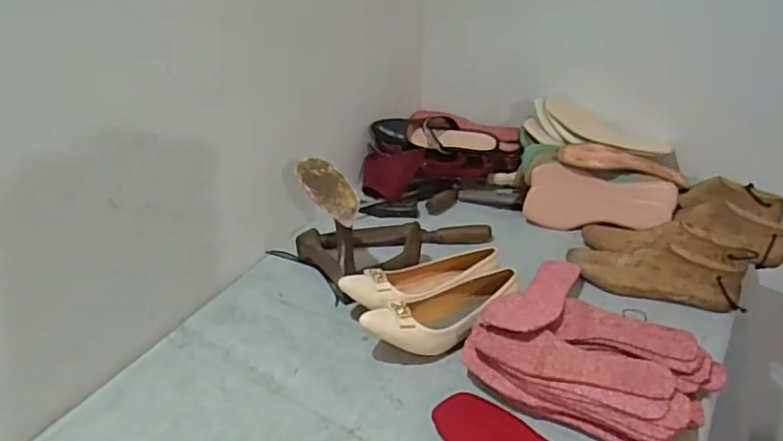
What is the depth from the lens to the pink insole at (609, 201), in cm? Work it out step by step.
Edge pixels: (527, 191), (673, 213)
True size across the line of sight ≈ 25.7 cm
Size in the image = √((673 - 527)² + (213 - 191)²) = 148 px
Focal length ≈ 610 px
Distance = focal length × true size / size in the image = 610 × 25.7 / 148 = 105.9 cm
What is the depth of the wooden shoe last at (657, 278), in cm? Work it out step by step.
Edge pixels: (566, 256), (742, 286)
True size across the line of sight ≈ 27.1 cm
Size in the image = √((742 - 566)² + (286 - 256)²) = 179 px
Distance = focal length × true size / size in the image = 610 × 27.1 / 179 = 92.4 cm
